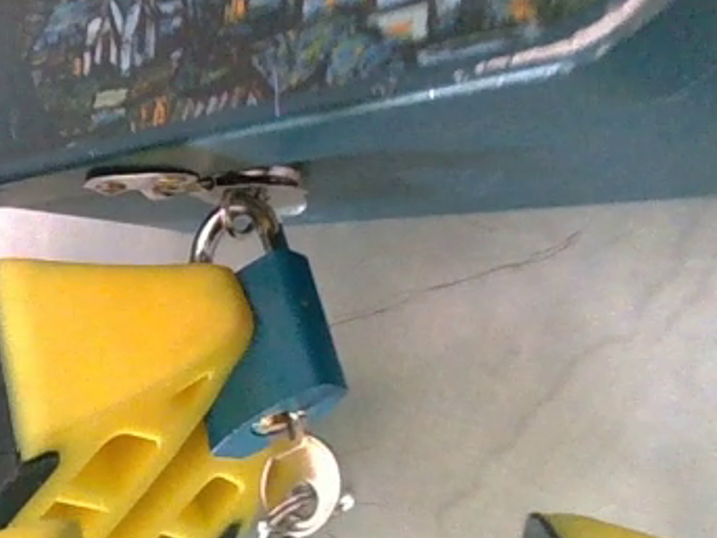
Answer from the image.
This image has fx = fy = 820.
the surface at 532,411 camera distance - 0.148 m
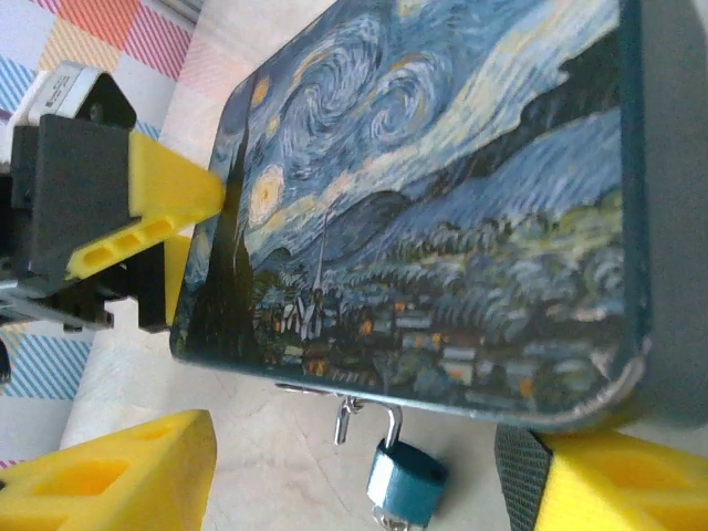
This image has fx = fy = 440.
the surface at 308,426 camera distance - 0.217 m
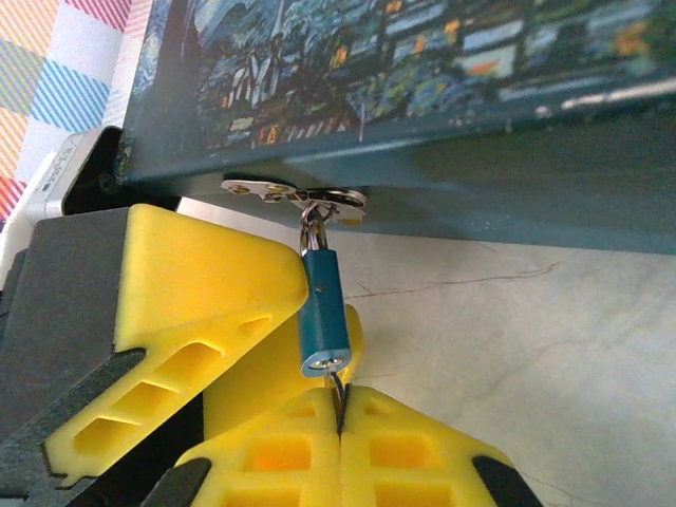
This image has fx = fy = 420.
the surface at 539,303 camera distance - 0.105 m
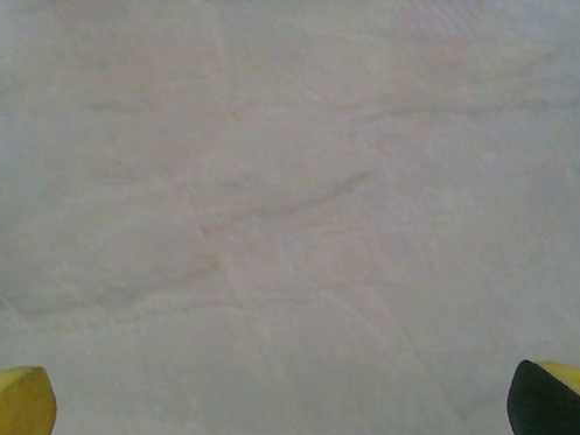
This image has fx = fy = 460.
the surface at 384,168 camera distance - 0.254 m
